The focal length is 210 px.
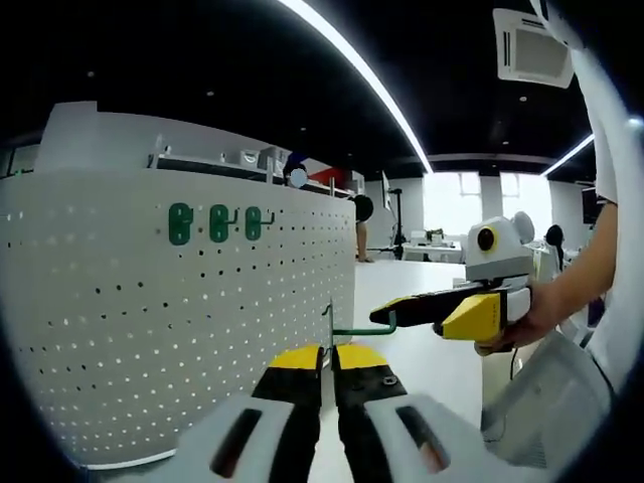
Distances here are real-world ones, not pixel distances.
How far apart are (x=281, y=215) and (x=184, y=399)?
30.2 centimetres

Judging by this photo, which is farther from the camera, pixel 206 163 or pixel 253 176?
pixel 253 176

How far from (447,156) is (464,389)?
5.263m

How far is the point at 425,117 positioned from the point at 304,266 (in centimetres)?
376.9

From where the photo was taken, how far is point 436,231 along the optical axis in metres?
3.769

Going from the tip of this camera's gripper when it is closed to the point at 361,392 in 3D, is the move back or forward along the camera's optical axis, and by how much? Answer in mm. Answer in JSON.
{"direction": "back", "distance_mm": 65}

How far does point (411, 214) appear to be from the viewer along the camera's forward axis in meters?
5.339

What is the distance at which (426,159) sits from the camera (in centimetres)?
400.9

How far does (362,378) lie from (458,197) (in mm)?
5905

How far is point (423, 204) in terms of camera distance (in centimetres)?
516.8

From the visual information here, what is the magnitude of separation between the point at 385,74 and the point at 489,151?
3.503m

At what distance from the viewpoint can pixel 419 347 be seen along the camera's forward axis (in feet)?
1.569

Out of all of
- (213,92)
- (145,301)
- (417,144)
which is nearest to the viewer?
(145,301)

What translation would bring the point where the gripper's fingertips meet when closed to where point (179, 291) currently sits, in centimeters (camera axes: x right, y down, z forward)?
(-15.5, -0.1, 6.5)

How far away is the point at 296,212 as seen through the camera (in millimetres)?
340

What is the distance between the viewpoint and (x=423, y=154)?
3.730m

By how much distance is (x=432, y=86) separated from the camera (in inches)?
78.88

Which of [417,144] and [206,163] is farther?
[417,144]

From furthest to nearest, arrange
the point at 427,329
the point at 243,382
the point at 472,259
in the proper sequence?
1. the point at 427,329
2. the point at 243,382
3. the point at 472,259

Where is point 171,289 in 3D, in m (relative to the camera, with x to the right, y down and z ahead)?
(-0.163, 0.046, 0.181)

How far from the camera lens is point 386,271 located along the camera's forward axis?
151.9cm

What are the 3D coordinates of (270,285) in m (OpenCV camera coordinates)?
(-0.079, 0.058, 0.302)

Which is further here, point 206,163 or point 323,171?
point 323,171

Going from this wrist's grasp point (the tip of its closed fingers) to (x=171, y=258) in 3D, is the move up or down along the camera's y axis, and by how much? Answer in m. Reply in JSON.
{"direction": "up", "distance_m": 0.038}

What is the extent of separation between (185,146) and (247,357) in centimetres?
286.8

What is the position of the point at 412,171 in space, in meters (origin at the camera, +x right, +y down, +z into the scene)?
(2.377, -2.013, 5.190)

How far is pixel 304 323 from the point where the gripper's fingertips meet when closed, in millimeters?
263
